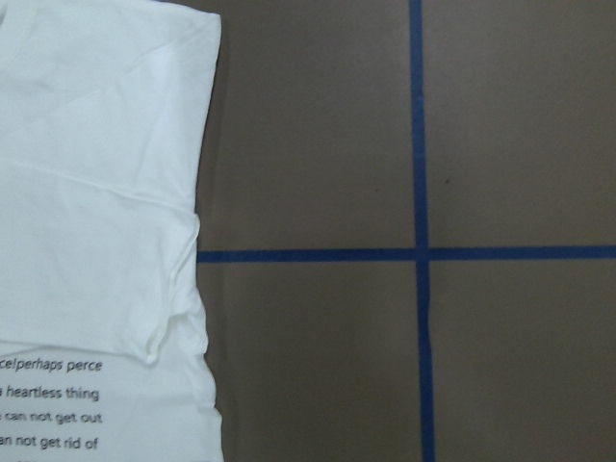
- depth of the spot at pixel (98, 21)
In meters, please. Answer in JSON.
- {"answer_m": 0.395}
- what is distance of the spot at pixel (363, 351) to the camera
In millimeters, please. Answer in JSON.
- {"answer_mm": 344}
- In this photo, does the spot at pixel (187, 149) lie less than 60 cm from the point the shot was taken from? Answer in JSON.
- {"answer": true}
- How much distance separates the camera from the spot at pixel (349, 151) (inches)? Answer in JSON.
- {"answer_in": 14.1}
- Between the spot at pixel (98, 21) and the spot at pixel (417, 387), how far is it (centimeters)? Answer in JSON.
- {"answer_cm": 41.1}
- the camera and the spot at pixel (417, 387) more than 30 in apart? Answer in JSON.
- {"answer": false}
